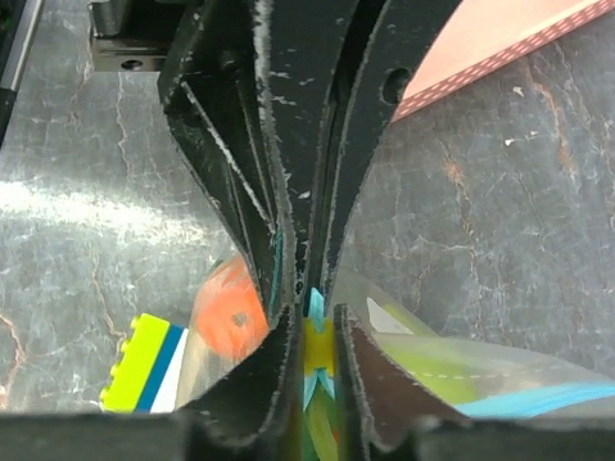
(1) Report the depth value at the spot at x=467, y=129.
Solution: 17.7 inches.
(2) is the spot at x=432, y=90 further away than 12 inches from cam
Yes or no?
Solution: Yes.
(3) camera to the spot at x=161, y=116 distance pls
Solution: 16.6 inches.
